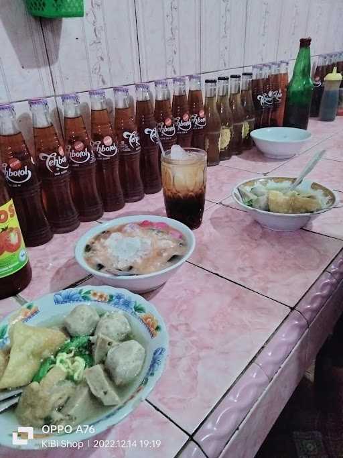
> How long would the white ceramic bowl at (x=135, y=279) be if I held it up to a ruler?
16.3 centimetres
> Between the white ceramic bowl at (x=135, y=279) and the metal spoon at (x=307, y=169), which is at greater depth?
the metal spoon
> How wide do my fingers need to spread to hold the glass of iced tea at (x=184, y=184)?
7.5 centimetres
